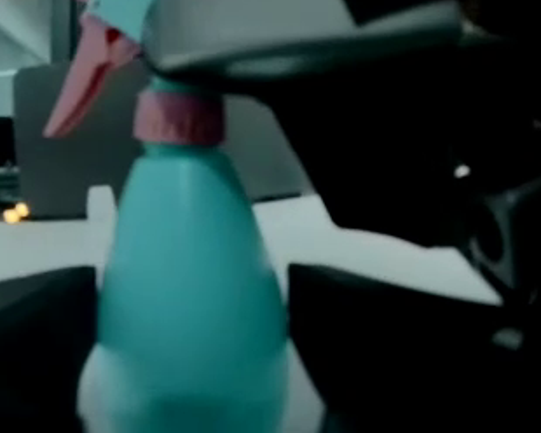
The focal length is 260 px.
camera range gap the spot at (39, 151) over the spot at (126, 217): 19cm
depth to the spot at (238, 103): 38cm
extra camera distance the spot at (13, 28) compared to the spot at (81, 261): 30cm
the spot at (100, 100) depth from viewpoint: 29cm
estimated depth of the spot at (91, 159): 32cm
